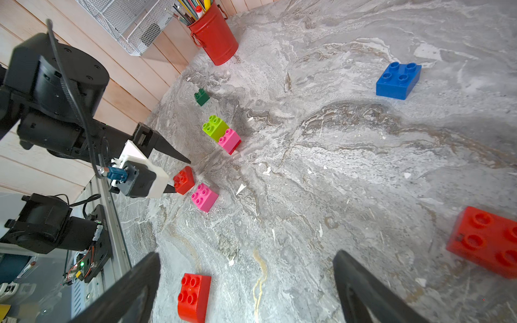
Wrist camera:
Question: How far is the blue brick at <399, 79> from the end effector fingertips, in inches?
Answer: It's 10in.

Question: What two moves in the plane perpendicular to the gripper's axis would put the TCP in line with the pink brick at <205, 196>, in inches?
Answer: It's 3in to the left and 4in down.

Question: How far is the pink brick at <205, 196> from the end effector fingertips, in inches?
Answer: It's 8in.

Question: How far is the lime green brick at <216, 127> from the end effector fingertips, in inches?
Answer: It's 9in.

